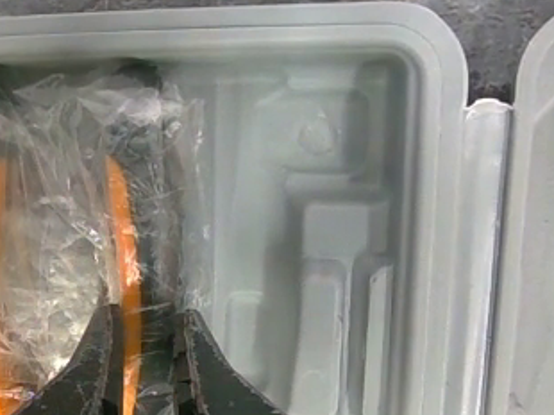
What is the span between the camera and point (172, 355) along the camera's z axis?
0.469ft

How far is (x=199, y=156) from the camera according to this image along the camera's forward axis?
14.9 cm

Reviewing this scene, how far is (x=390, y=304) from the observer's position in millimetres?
150

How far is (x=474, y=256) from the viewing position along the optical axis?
0.517 feet

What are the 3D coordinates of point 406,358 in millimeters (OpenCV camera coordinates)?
(26, 31, 147)

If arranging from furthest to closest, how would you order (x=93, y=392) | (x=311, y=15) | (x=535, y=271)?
(x=535, y=271) > (x=311, y=15) > (x=93, y=392)

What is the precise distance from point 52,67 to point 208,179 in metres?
0.042

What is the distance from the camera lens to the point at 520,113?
0.157 m

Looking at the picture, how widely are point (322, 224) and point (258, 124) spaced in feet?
0.089

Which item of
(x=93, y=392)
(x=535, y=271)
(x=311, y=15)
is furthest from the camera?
(x=535, y=271)

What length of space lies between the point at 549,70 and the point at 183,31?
0.076 meters

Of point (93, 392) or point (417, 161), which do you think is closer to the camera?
point (93, 392)

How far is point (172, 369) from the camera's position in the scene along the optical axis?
0.469ft

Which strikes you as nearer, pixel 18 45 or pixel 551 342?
pixel 18 45

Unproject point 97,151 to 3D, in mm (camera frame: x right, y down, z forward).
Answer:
(-37, -12, 140)

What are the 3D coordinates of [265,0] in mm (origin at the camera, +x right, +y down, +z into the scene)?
(-3, -46, 159)

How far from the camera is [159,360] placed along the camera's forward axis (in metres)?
0.143

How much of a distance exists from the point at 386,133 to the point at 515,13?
0.034m

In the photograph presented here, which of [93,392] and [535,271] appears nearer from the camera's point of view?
[93,392]

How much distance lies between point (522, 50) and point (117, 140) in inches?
3.38

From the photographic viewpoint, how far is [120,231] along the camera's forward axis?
140 mm

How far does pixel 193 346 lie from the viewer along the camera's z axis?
0.118 m

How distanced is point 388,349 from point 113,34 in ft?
0.280
